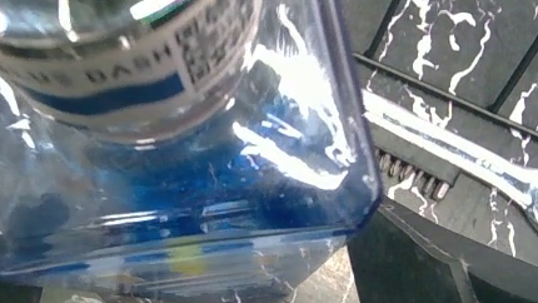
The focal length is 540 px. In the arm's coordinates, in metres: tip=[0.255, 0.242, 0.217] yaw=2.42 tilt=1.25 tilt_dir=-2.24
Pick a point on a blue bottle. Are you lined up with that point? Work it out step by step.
Blue bottle: pixel (173, 173)
Spot straight below the gripper: (199, 197)
Gap right in the image ≈ 0.005 m (as if seen from straight overhead; perspective puts the point's pixel left of the landing spot)
Gap up in the image ≈ -0.014 m (as if seen from straight overhead; perspective puts the point's pixel above the landing spot)
Image right, in the arm's axes = (cos(yaw), sin(yaw)) = (cos(2.42), sin(2.42)) = (-0.751, 0.661)
Image up, in the arm's axes = (-sin(yaw), cos(yaw)) = (-0.661, -0.751)
Move = gap right × image right + gap up × image up = 0.005 × (-0.751, 0.661) + (-0.014) × (-0.661, -0.751) = (0.005, 0.014) m
New position = tip + move = (0.255, 0.242) + (0.005, 0.014) = (0.260, 0.256) m
Length of the move = √(0.005² + 0.014²) = 0.015 m
Lined up (within 0.02 m)? 0.015 < 0.02, so yes
